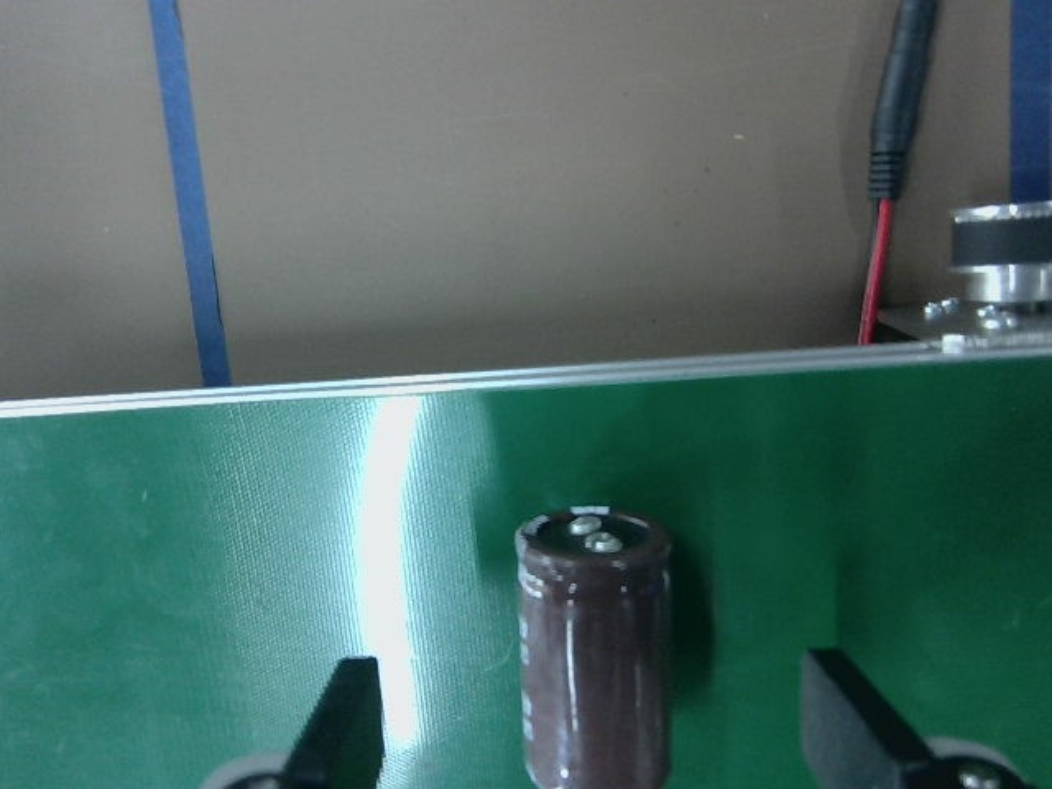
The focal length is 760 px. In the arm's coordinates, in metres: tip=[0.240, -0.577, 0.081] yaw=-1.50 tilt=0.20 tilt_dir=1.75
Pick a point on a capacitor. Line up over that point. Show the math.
Capacitor: at (595, 658)
Spot straight below the gripper: (587, 675)
Offset right in the picture ≈ 0.003 m
Offset up in the picture ≈ 0.009 m
Picture right, in the arm's axes = (cos(yaw), sin(yaw)) = (cos(-1.50), sin(-1.50)) = (0.071, -0.997)
Picture up, in the arm's axes = (-sin(yaw), cos(yaw)) = (0.997, 0.071)
Move = offset right × picture right + offset up × picture up = 0.003 × (0.071, -0.997) + 0.009 × (0.997, 0.071) = (0.009, -0.002) m
Goal = tip + move = (0.240, -0.577) + (0.009, -0.002) = (0.249, -0.579) m
Distance to move = √(0.009² + (-0.002)²) = 0.009 m
Lined up to begin with (within 0.02 m)? 0.009 < 0.02, so yes
